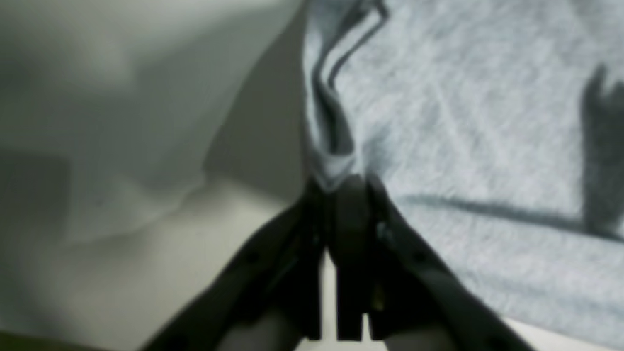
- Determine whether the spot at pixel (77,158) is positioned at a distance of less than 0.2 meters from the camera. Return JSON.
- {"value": true}
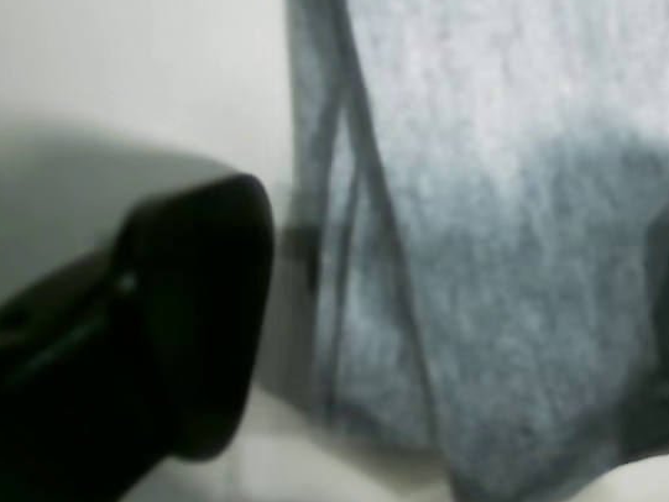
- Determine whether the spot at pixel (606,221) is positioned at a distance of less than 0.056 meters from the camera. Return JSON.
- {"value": false}
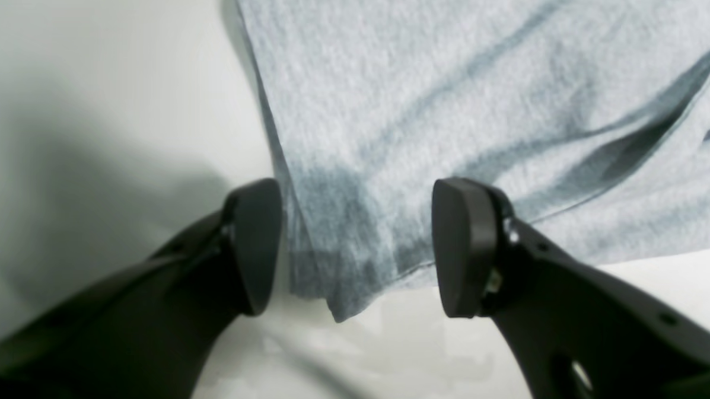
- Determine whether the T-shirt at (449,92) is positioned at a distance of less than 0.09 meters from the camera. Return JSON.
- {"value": false}
